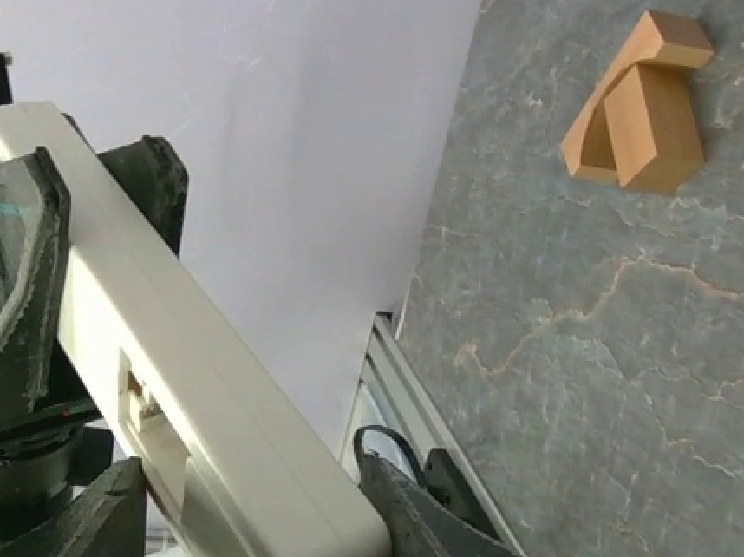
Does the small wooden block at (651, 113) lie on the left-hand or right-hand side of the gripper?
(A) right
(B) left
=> A
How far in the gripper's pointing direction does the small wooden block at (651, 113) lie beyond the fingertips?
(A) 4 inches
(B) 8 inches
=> B
